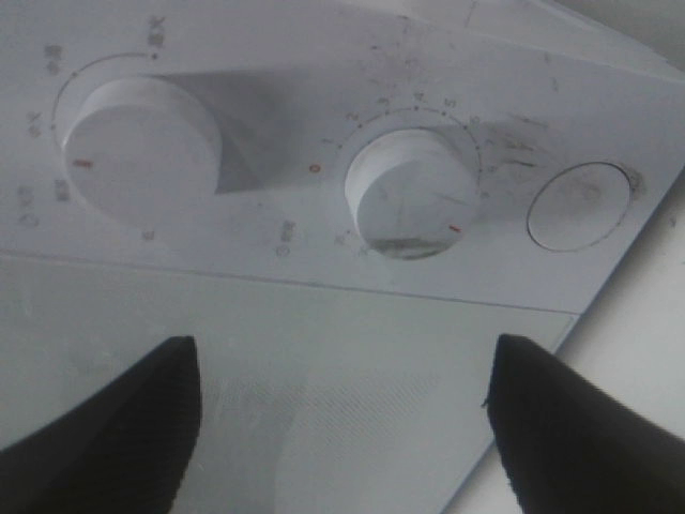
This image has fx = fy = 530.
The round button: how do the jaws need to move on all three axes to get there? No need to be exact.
8 cm right / 2 cm up / 7 cm forward.
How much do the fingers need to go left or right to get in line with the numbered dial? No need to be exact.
2 cm right.
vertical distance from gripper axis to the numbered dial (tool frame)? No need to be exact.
3 cm up.
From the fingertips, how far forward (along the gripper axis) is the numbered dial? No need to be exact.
4 cm.
